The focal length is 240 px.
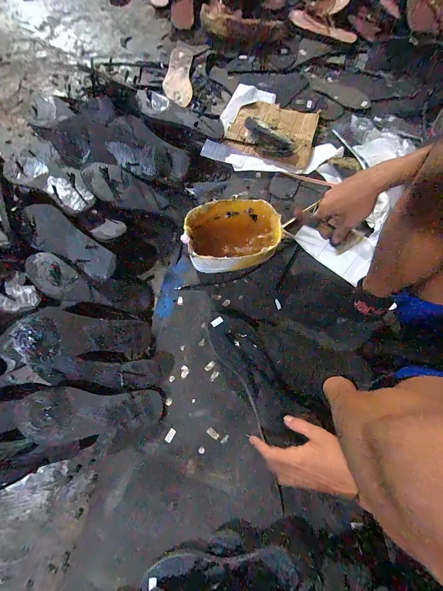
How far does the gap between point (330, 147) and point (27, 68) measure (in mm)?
929

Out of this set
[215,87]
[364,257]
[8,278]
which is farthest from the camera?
[215,87]

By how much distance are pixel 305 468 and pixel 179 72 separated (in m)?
1.000

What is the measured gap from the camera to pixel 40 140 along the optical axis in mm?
588

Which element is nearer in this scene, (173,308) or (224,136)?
(173,308)

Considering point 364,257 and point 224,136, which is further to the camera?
point 224,136

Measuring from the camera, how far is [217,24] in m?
0.770

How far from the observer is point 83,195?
498mm

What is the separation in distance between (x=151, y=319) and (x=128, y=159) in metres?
0.356

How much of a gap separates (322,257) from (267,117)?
0.431 meters

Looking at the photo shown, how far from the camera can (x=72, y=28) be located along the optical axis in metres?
0.748

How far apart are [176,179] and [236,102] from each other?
0.317m

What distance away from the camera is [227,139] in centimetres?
63.6

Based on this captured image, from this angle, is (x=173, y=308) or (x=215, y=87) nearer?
(x=173, y=308)

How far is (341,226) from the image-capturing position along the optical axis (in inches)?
17.77

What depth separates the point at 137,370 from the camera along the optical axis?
0.491m

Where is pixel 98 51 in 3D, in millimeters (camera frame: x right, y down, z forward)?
(-377, -745, 731)

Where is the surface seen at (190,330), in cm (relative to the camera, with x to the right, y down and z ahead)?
(-6.9, 7.7, 52.8)

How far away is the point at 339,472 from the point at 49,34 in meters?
1.313

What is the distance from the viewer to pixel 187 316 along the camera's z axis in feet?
1.754

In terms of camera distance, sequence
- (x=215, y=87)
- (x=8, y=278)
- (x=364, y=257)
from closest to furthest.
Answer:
(x=8, y=278) < (x=364, y=257) < (x=215, y=87)

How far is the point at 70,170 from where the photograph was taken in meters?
0.521

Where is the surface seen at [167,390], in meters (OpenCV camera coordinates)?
(-0.111, 0.194, 0.492)
